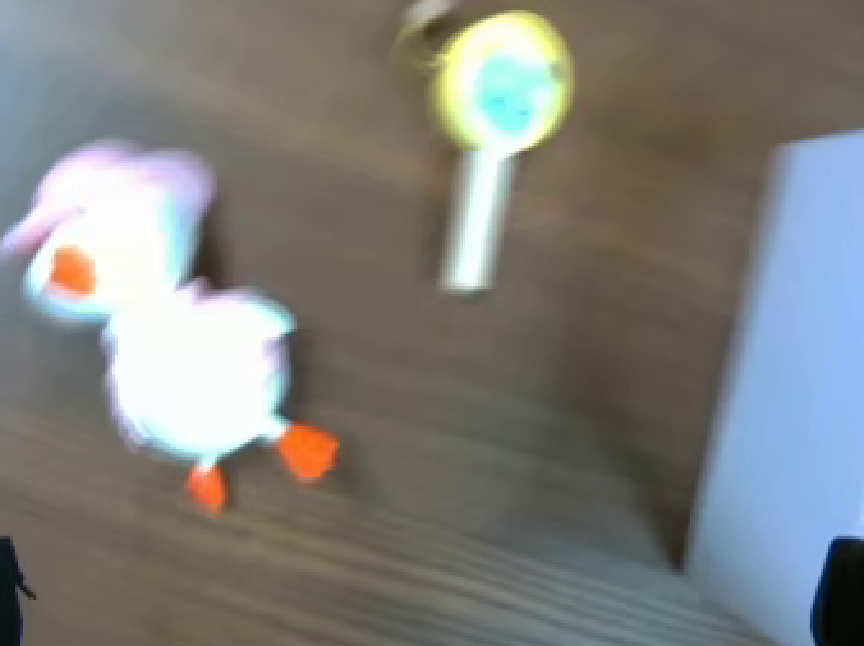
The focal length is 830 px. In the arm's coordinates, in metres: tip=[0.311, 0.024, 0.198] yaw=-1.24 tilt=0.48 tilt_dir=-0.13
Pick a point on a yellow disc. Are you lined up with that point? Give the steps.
Yellow disc: at (504, 82)
Going straight down, the gripper lands at: (291, 357)
Error right in the image ~ 0.075 m
Error up in the image ~ 0.102 m
Image right, in the arm's axes = (cos(yaw), sin(yaw)) = (cos(-1.24), sin(-1.24)) = (0.325, -0.946)
Image up, in the arm's axes = (-sin(yaw), cos(yaw)) = (0.946, 0.325)
Move = error right * image right + error up * image up = 0.075 * (0.325, -0.946) + 0.102 * (0.946, 0.325) = (0.121, -0.038) m
Target = tip + move = (0.311, 0.024) + (0.121, -0.038) = (0.432, -0.014) m
Length of the move = sqrt(0.121**2 + (-0.038)**2) = 0.127 m
Lined up (within 0.02 m)? 0.127 >= 0.02, so no
